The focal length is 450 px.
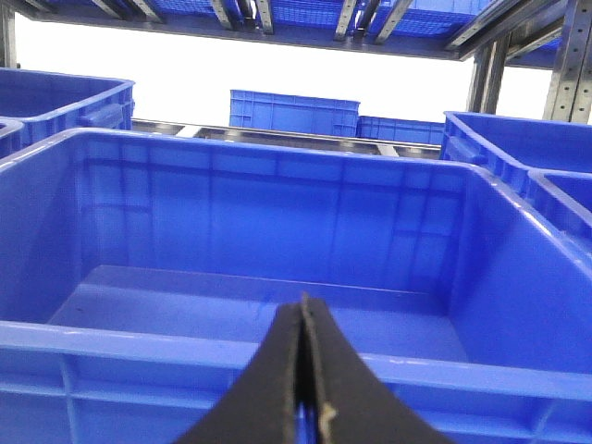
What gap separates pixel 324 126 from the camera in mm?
1529

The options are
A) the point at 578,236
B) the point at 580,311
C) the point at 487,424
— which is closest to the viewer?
the point at 487,424

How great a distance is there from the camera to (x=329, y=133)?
60.43 inches

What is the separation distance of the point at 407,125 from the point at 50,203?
1.609 meters

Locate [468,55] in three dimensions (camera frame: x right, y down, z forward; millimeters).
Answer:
(757, -676, 1986)

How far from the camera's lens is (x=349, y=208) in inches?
19.52

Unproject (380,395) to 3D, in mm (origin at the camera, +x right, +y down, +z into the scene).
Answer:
(14, 29, 73)

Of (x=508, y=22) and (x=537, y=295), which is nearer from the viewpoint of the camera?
(x=537, y=295)

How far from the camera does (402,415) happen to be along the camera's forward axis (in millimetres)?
67

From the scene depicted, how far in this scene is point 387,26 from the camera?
181.3 centimetres

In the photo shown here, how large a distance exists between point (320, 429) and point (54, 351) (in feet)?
0.502

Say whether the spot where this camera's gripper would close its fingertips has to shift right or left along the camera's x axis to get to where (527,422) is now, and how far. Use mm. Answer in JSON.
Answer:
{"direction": "right", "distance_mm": 101}

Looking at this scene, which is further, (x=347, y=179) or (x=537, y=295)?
(x=347, y=179)

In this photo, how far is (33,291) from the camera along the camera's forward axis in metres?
0.401

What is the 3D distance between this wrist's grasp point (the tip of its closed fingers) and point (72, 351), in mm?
112

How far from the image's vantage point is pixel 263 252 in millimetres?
517

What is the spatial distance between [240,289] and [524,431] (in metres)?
0.344

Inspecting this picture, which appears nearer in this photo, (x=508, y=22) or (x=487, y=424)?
(x=487, y=424)

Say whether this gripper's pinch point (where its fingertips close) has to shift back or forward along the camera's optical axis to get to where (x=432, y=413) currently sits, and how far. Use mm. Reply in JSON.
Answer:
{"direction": "forward", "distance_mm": 85}

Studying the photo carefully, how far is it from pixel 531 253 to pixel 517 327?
0.059 meters

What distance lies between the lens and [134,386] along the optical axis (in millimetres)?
200

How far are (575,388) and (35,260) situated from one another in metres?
0.403

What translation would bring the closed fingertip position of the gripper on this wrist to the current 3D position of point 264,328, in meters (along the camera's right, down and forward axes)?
(-0.032, 0.085, 0.336)

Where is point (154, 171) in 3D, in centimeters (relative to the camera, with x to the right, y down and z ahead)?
(-14.7, -4.2, 48.1)

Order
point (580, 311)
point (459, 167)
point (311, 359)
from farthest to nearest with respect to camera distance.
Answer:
point (459, 167), point (580, 311), point (311, 359)

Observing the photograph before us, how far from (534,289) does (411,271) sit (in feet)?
0.628

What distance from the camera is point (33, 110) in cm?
79.4
